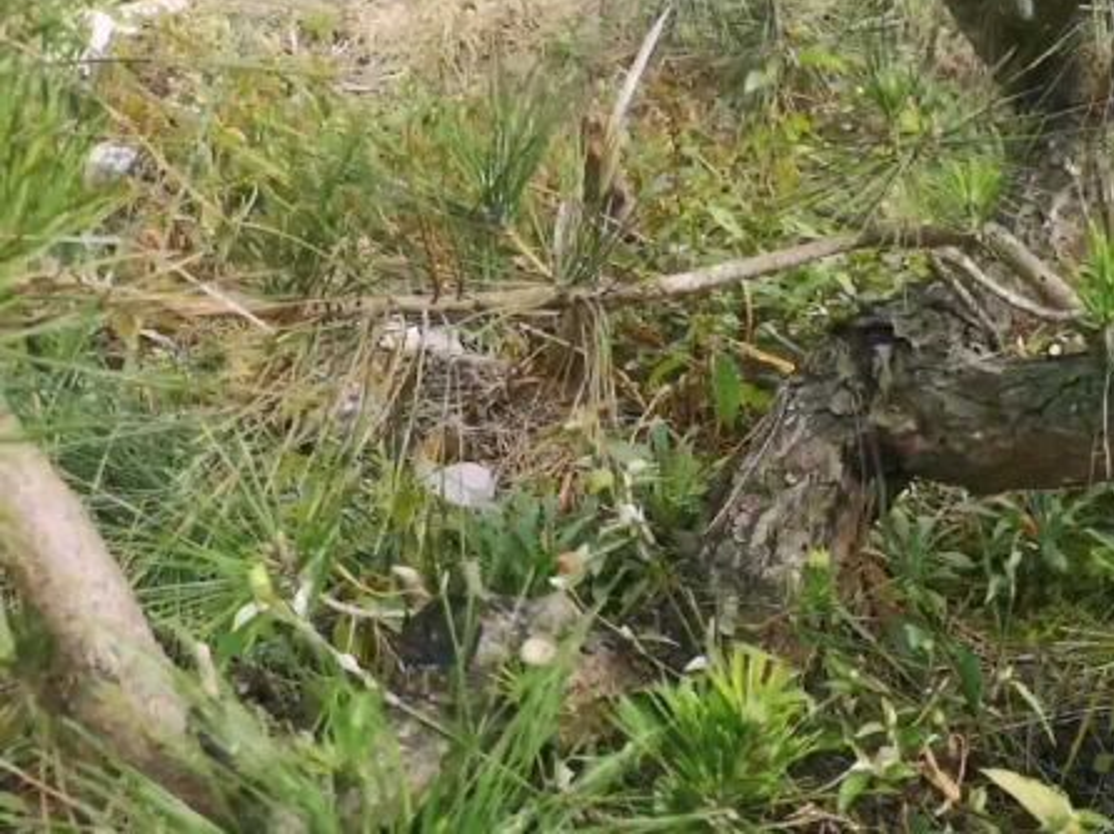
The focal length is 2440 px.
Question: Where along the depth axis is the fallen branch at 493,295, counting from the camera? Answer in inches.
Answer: Around 86.0 in.

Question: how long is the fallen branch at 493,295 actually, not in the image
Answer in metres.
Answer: About 0.850 m, I think.

